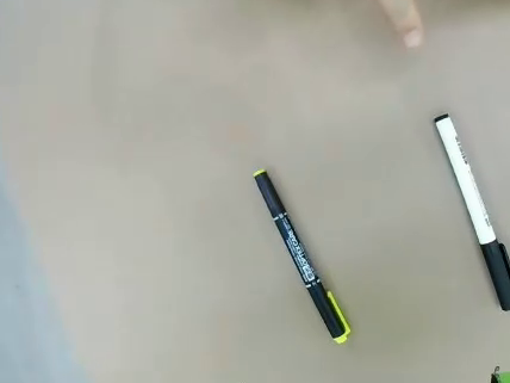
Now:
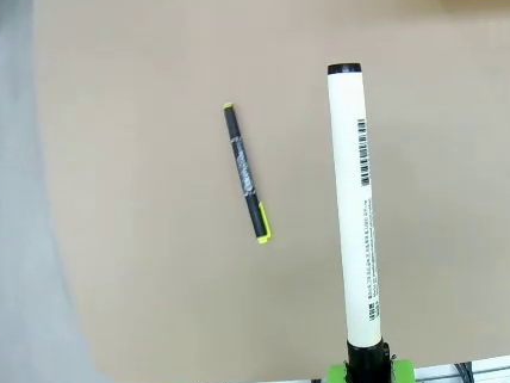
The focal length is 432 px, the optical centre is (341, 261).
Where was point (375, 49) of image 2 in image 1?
[443, 60]
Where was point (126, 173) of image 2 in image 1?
[146, 278]
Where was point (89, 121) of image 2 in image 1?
[85, 218]
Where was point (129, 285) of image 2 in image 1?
out of view
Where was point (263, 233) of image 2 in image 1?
[341, 330]
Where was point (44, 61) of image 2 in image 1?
[17, 152]
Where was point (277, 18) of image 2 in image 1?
[299, 41]
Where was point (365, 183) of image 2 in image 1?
moved
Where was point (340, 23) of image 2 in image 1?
[387, 33]
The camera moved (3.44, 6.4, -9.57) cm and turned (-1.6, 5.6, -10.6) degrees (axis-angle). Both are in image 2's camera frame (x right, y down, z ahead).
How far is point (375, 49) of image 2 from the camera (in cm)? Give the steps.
Same point in image 1: (443, 60)
Lens distortion: too large to triangulate
Depth ≈ 35.7 cm
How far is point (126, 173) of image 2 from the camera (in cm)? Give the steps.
Same point in image 1: (146, 278)
Lens distortion: too large to triangulate
Depth ≈ 40.6 cm
